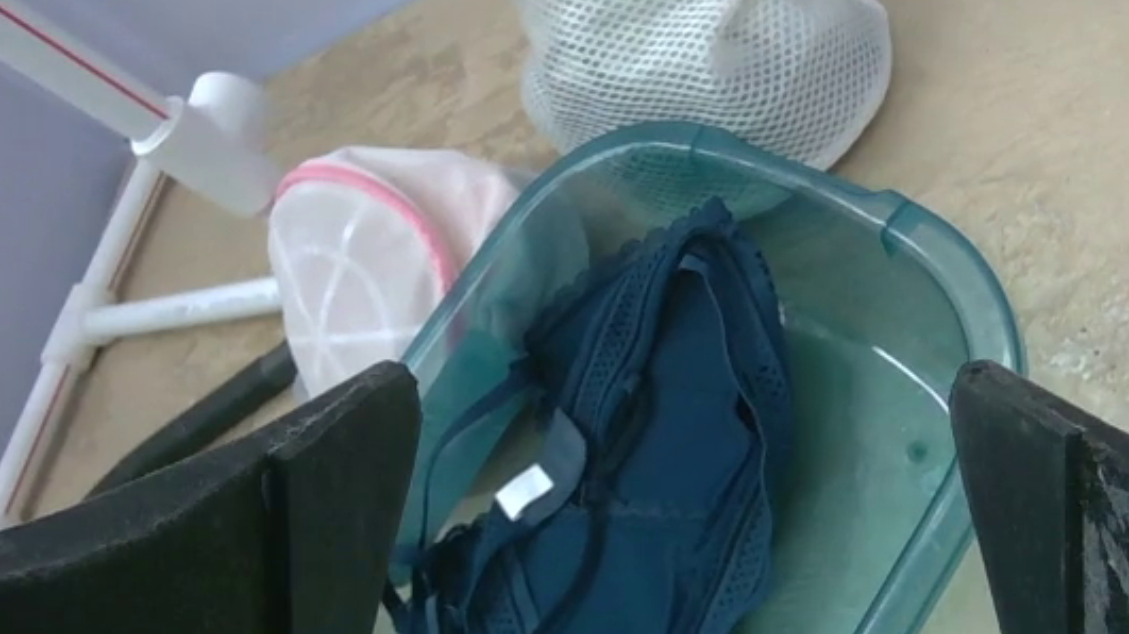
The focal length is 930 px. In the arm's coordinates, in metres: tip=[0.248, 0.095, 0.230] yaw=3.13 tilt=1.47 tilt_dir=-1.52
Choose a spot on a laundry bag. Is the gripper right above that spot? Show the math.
Laundry bag: pixel (698, 20)
Where the gripper would land: (1027, 628)
Error right in the image ≈ -0.063 m
Error up in the image ≈ 0.224 m
Image right, in the arm's axes = (cos(yaw), sin(yaw)) = (cos(3.13), sin(3.13)) = (-1.000, 0.012)
Image up, in the arm's axes = (-sin(yaw), cos(yaw)) = (-0.012, -1.000)
Move = error right × image right + error up × image up = -0.063 × (-1.000, 0.012) + 0.224 × (-0.012, -1.000) = (0.060, -0.225) m
New position = tip + move = (0.248, 0.095) + (0.060, -0.225) = (0.308, -0.130) m
Distance to move = √(0.060² + (-0.225)²) = 0.233 m
Lined up (within 0.02 m)? 0.233 ≥ 0.02, so no
